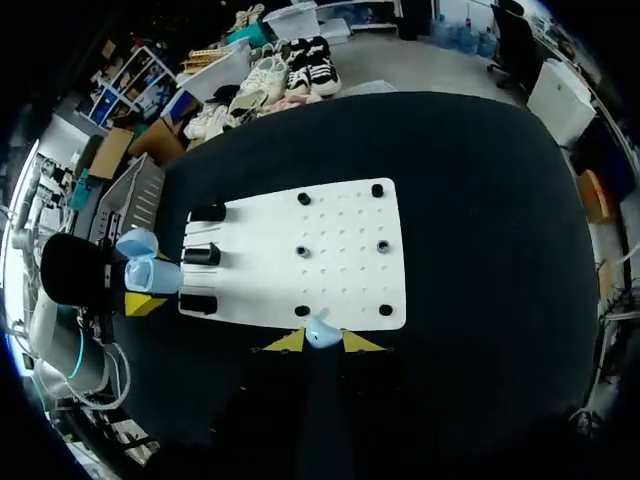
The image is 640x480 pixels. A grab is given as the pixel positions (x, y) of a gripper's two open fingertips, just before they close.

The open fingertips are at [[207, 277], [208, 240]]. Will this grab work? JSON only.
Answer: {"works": true}

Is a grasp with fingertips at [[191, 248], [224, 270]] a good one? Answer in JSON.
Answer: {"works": true}

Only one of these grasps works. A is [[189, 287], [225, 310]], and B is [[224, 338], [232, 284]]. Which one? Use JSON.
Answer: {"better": "A", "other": "misses"}

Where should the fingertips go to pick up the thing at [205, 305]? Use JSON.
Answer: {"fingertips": [[204, 320], [205, 287]]}

